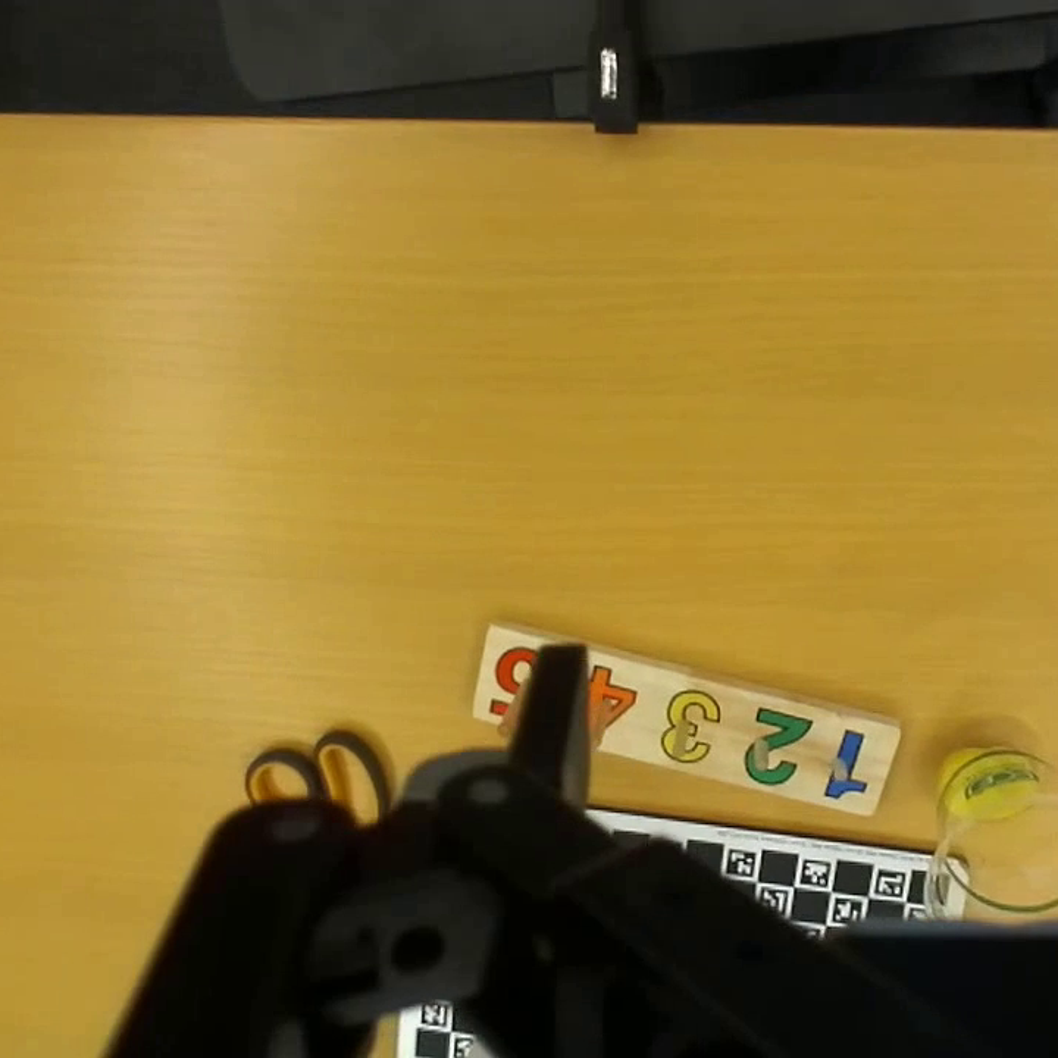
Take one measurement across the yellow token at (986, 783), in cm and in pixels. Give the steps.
Actual span: about 4.8 cm
Edge pixels: (941, 783), (1039, 783)
Apparent span = 1039 - 941 = 98 px
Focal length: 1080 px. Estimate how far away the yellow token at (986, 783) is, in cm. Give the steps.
Distance from the camera = focal length * actual span / apparent span = 1080 * 4.8 / 98 = 52.9 cm
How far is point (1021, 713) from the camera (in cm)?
54.7
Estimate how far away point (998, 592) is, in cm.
52.9
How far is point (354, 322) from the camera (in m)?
0.513
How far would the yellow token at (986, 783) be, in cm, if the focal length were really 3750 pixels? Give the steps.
Distance from the camera = focal length * actual span / apparent span = 3750 * 4.8 / 98 = 183.7 cm
